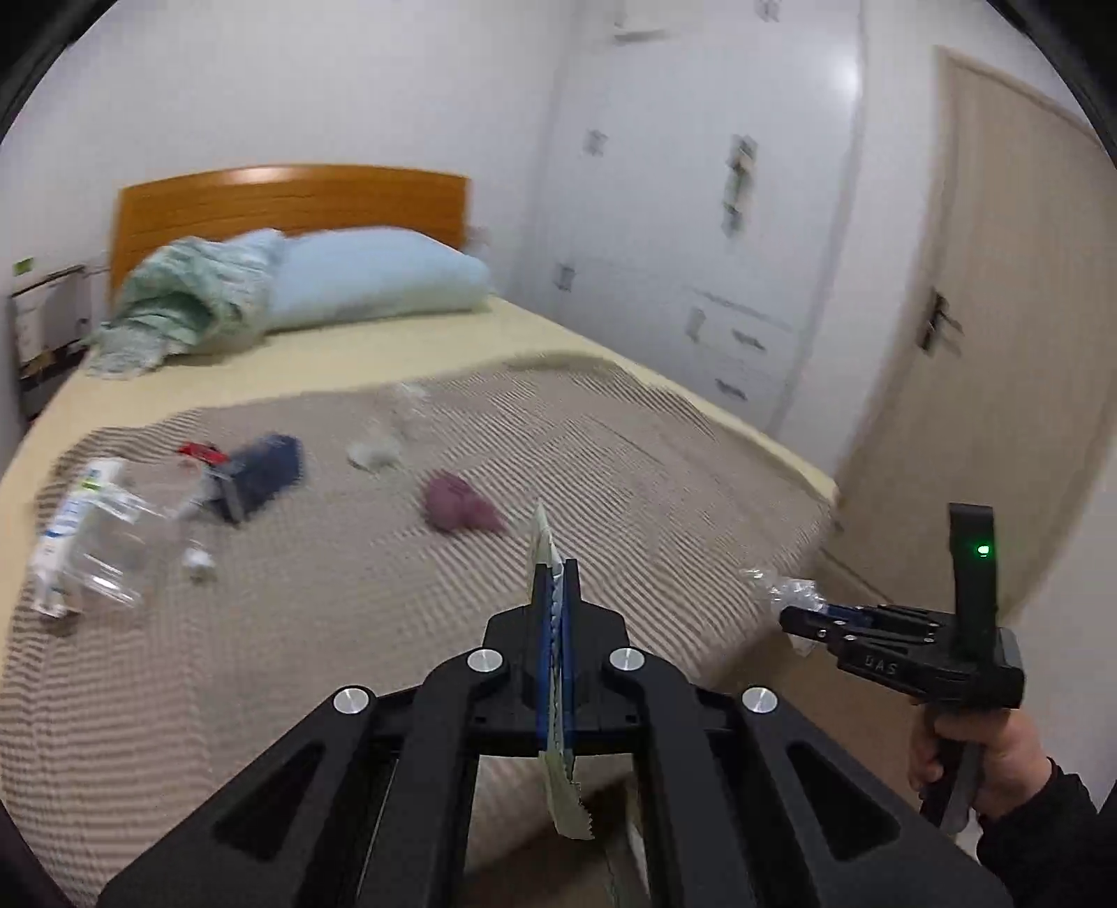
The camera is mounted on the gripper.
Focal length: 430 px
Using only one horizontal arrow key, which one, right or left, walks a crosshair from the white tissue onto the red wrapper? left
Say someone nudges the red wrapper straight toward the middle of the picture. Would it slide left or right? right
